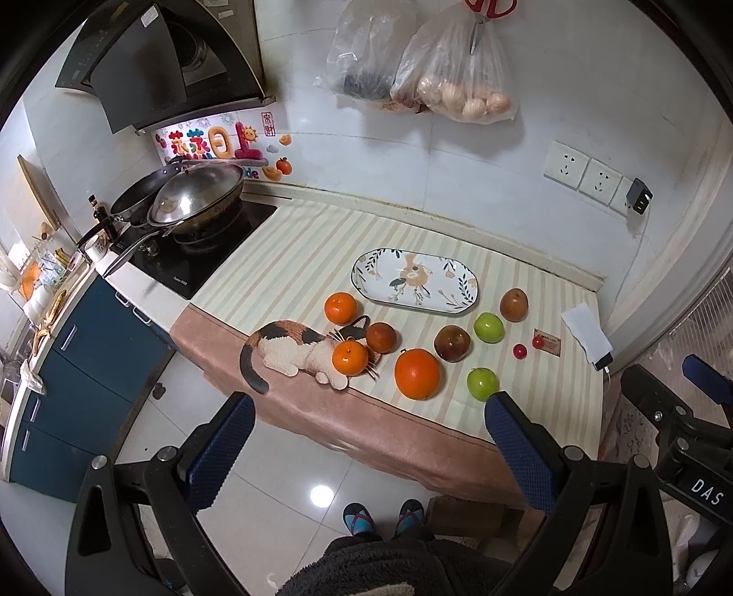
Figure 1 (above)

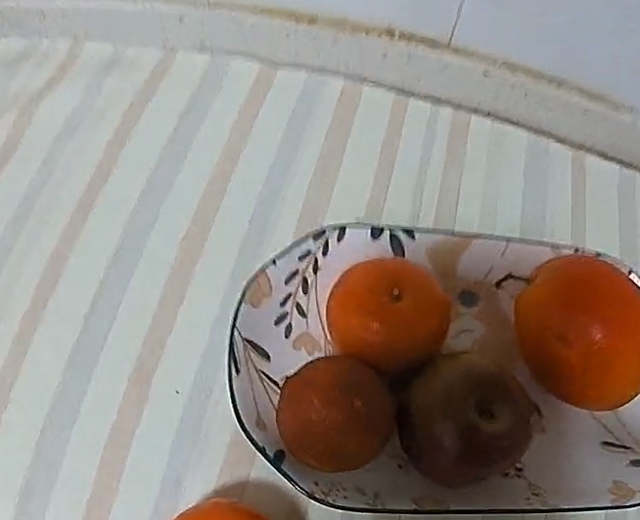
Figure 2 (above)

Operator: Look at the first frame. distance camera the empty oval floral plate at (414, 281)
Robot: Roughly 617 mm from the viewpoint.
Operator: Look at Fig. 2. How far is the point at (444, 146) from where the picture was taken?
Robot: Around 416 mm.
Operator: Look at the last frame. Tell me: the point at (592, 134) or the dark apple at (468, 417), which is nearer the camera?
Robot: It looks like the dark apple at (468, 417) is nearer.
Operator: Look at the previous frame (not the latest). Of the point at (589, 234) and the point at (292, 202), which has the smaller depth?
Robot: The point at (589, 234) is closest.
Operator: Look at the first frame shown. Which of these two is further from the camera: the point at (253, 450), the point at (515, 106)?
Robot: The point at (253, 450) is further away.
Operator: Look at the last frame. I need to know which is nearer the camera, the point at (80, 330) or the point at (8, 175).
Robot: That would be the point at (80, 330).
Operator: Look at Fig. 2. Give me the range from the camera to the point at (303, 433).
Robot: 256 mm, roughly.
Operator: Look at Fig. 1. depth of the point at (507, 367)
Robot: It's roughly 498 mm from the lens.
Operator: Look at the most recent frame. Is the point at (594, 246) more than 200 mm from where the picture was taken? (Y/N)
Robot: Y
